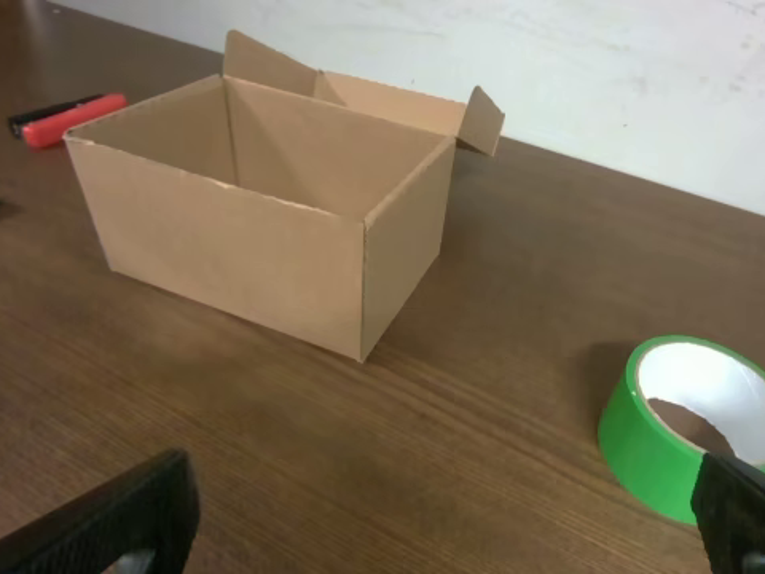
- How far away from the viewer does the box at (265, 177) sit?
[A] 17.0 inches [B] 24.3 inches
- [A] 17.0 inches
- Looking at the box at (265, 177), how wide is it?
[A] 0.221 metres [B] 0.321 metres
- [A] 0.221 metres
